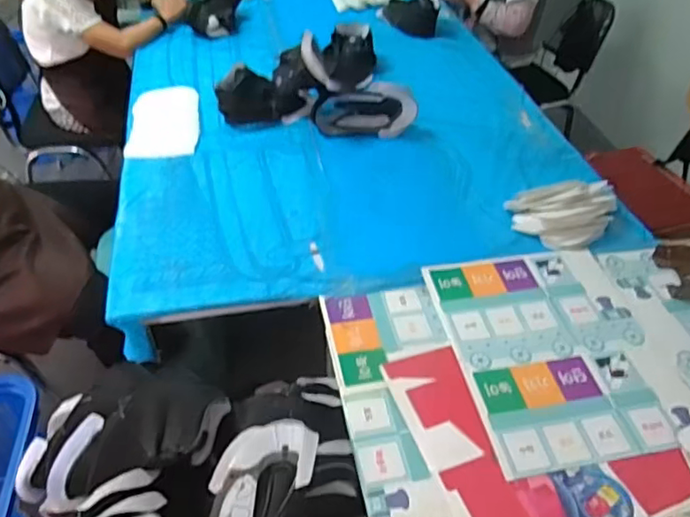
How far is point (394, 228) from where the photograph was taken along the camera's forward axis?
4.390 feet

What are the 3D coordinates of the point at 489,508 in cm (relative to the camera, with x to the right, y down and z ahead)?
(21.8, 37.6, 86.1)

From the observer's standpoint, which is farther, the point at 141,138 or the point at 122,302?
the point at 141,138

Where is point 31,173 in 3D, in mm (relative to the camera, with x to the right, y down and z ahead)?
(-1210, -326, 2205)

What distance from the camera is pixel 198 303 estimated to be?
1148 mm

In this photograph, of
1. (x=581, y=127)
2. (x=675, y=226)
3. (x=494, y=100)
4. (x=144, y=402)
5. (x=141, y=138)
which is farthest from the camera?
(x=581, y=127)

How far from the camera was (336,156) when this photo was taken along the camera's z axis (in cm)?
154.4

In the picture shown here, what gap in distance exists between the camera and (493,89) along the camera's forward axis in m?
1.816

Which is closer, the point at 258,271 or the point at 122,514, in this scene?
the point at 122,514

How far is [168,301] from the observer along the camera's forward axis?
1.152 meters

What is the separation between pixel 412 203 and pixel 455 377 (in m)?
0.530

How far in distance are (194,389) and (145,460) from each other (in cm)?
13.2

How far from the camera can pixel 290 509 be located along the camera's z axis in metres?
0.880

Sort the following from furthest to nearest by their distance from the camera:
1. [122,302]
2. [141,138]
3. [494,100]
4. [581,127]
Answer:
1. [581,127]
2. [494,100]
3. [141,138]
4. [122,302]

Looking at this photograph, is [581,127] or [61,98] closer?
[61,98]

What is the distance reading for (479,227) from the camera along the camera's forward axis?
1.330m

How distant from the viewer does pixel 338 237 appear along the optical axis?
4.282 ft

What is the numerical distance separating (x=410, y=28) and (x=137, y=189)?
128.0 cm

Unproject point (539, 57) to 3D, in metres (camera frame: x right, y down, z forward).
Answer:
(0.878, -0.906, 2.583)

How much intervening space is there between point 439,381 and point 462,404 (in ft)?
0.176

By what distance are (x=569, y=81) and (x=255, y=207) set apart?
189.4 centimetres

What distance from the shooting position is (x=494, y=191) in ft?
4.716

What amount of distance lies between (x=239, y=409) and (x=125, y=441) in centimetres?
19.9
